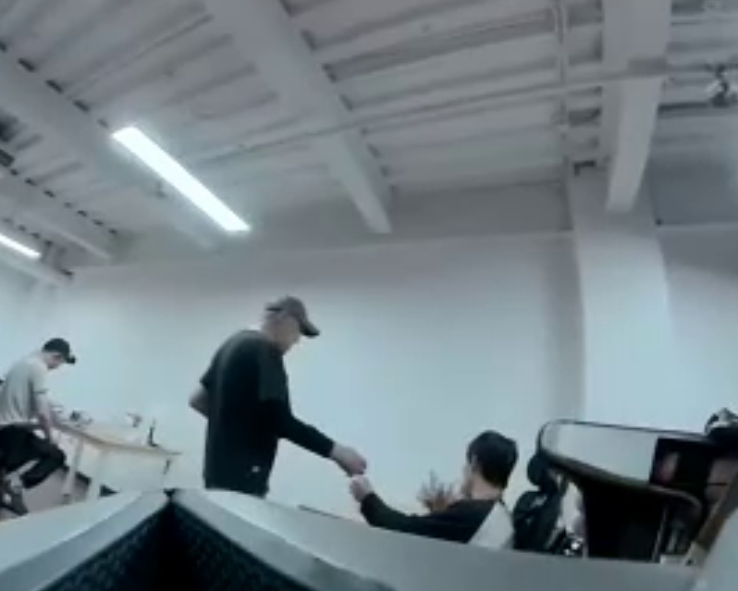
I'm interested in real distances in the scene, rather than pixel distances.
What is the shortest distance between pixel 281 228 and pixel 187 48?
1.761m

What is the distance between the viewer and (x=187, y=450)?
3.102 meters

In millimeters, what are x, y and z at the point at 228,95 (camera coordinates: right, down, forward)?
(-731, -1173, 2210)

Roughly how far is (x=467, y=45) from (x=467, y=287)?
1.462 meters

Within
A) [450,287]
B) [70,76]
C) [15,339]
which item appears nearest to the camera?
[70,76]

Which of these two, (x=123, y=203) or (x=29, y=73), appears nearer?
(x=29, y=73)

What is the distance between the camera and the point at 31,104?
1820mm

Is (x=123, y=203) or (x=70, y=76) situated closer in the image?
(x=70, y=76)

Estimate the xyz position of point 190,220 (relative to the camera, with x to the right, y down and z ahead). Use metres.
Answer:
(-1.465, -0.645, 3.306)

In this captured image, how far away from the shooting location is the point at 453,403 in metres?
2.724

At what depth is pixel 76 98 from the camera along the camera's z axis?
2.072 metres

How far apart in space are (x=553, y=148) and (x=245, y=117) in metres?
1.854

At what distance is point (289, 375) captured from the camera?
306.8 centimetres

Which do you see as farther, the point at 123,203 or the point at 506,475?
the point at 123,203

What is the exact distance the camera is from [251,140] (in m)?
2.603

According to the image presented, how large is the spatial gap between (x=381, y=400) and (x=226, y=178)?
1.966 meters

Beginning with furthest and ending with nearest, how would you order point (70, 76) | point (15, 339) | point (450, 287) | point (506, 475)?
point (15, 339), point (450, 287), point (70, 76), point (506, 475)

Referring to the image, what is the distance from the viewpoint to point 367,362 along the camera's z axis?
295.3 cm

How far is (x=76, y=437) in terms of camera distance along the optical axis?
2076 millimetres

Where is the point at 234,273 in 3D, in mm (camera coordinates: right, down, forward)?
(-1119, -188, 3488)

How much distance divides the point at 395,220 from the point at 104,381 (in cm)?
311.3

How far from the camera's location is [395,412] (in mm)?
2803

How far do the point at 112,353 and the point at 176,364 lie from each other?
2.931ft
